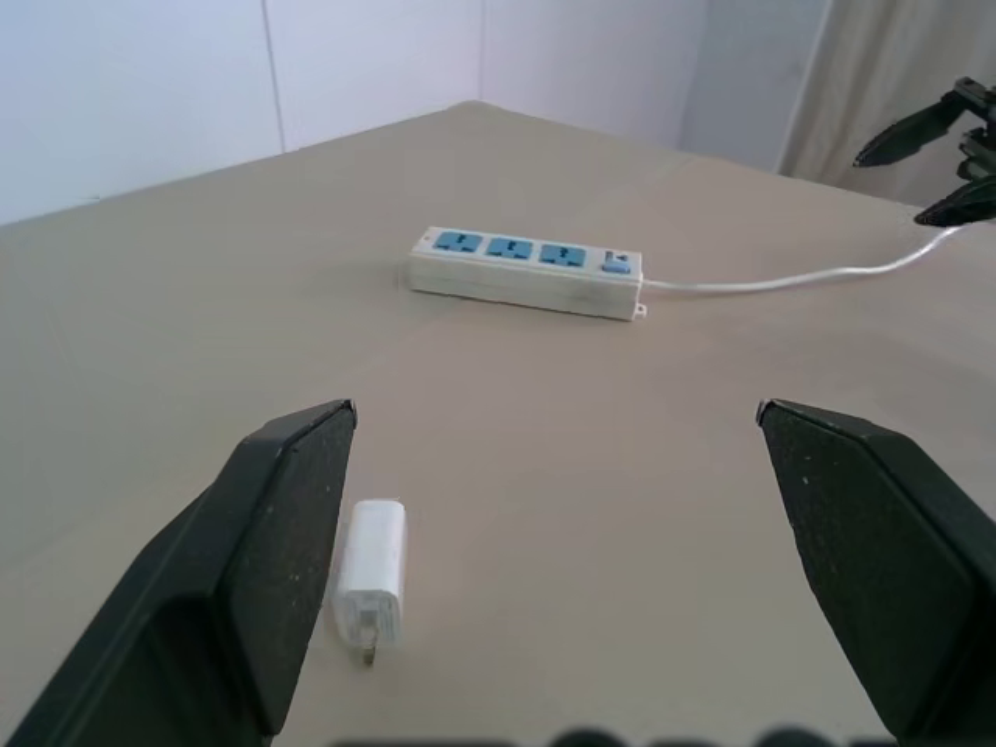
<question>Would you mind estimating how wide the white charger near [368, 595] is? Answer in centimeters.</question>
<answer>~2.6 cm</answer>
